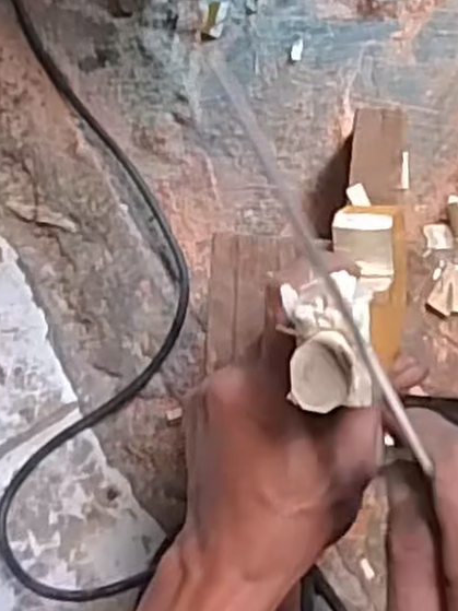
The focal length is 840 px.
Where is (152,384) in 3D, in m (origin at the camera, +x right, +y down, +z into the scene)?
(-0.051, 0.050, 0.579)

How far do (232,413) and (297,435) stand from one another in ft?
0.098

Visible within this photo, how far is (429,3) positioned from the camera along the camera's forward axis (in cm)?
54.8

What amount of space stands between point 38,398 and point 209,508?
227 mm

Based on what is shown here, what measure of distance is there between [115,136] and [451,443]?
0.354m

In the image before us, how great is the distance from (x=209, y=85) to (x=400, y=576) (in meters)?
0.368

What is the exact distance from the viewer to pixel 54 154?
576 millimetres

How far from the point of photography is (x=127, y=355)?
57.7 cm

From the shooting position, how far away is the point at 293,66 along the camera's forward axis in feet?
1.840

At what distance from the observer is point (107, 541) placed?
57.9cm

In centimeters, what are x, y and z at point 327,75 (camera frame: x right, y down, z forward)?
(6.8, -15.8, 56.0)

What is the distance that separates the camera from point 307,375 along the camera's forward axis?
0.318m

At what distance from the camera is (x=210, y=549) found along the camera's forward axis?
37.8cm

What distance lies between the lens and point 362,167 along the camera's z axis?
0.486 metres

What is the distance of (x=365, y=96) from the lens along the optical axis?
1.838 ft

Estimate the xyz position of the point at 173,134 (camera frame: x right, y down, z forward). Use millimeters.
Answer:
(-38, -119, 572)
